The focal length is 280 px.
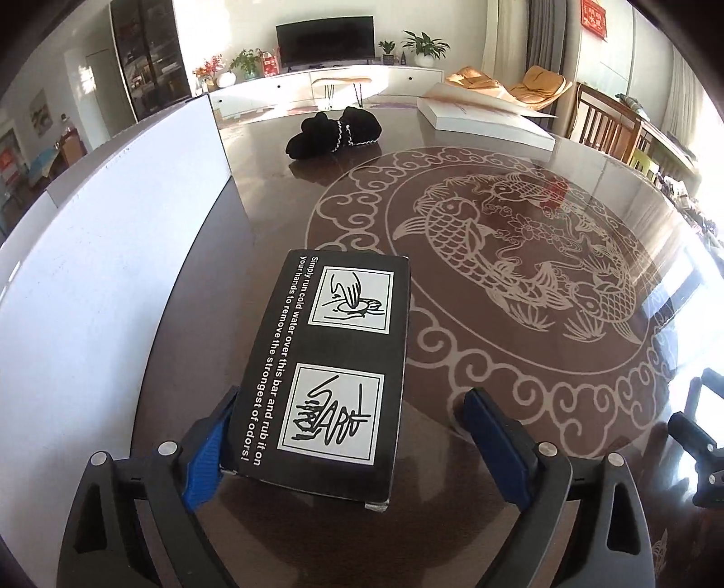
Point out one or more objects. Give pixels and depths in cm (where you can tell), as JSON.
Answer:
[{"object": "flat white box", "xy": [484, 120], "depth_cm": 29.4}, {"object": "black box", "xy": [333, 376], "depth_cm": 9.3}, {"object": "long white board", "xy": [104, 253]}]

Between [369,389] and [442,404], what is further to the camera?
[442,404]

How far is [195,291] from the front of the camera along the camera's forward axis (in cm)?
16.3

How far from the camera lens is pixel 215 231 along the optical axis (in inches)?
7.82

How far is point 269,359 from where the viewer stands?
9.8cm

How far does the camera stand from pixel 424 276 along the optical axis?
0.160m

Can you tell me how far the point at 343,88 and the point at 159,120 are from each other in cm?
257.7

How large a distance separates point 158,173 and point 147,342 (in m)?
0.112

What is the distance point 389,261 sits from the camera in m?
0.121

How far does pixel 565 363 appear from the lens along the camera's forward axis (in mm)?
122

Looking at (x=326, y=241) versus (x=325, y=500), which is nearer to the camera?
(x=325, y=500)

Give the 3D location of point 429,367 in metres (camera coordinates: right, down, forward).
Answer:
(0.036, 0.026, 0.128)

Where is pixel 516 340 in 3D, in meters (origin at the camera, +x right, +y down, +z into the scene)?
(0.089, 0.015, 0.133)

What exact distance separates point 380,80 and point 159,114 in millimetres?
2586

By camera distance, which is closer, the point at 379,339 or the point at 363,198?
the point at 379,339

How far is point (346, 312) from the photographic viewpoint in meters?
0.107

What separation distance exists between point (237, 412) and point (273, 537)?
0.060m

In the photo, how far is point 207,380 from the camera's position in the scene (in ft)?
0.421
